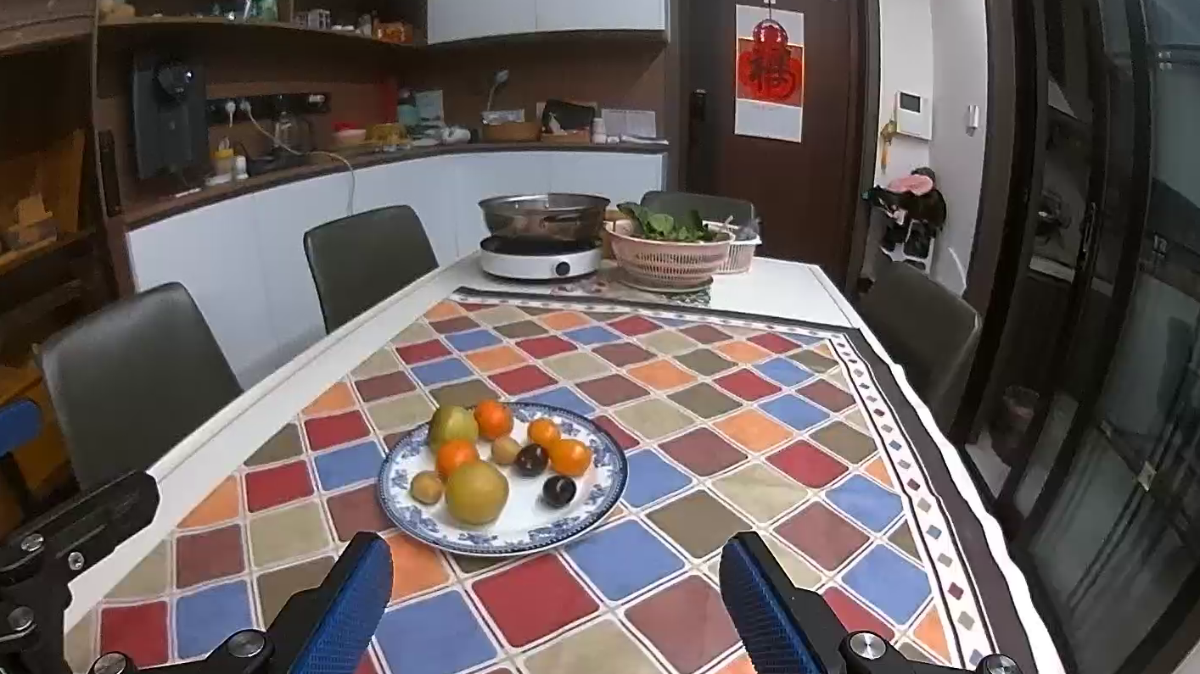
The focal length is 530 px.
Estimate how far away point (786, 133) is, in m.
2.059
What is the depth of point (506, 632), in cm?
31.3
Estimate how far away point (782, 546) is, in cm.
37.4
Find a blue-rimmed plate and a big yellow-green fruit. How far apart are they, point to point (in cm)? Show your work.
Blue-rimmed plate: at (527, 527), depth ≈ 39.5 cm
Big yellow-green fruit: at (474, 489), depth ≈ 38.7 cm
Difference across the image ≈ 5.0 cm
Depth difference = 39.5 - 38.7 = 0.8 cm
Straight-line distance = √(difference across the image² + depth difference²) = √(5.0² + 0.8²) = 5.1 cm
